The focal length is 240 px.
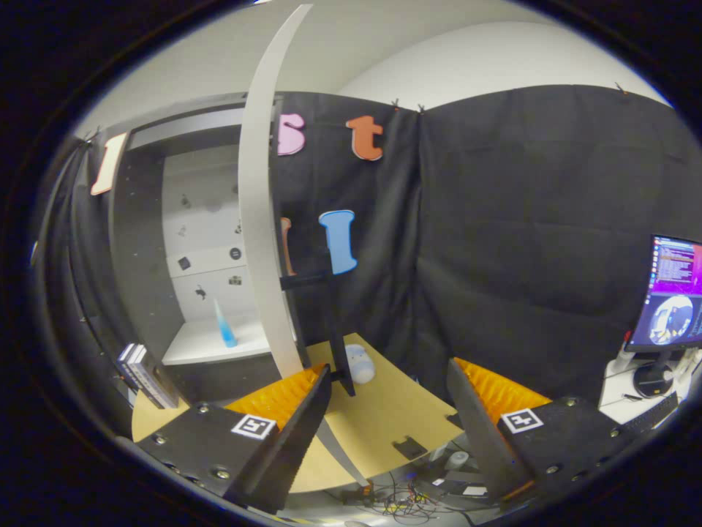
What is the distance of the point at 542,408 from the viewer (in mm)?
51

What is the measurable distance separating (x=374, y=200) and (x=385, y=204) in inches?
2.59

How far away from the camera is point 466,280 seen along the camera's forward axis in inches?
37.69

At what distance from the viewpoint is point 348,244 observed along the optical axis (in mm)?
1168

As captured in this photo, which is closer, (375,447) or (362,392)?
(375,447)

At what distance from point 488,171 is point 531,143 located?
244 mm

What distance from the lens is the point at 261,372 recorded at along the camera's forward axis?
0.646m

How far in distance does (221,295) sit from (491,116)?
4.287 ft

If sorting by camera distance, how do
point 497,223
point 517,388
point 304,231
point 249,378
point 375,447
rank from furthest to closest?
point 304,231, point 497,223, point 249,378, point 375,447, point 517,388

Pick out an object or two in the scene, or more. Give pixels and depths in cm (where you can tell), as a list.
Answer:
- open white cabinet door (259, 219)
- blue-tipped cone (224, 326): 48.1 cm

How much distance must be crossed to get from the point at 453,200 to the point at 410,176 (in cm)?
28.9

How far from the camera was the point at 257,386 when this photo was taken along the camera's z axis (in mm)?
570

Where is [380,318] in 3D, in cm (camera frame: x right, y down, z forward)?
(16.1, 35.5, 130.4)

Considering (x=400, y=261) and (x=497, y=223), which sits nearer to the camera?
(x=497, y=223)

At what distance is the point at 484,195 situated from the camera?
0.832 metres

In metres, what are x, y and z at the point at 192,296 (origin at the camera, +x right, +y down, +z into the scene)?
(-0.525, 0.114, 0.654)

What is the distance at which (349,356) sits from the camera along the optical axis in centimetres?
84.3

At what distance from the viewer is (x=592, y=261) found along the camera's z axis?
0.471 m
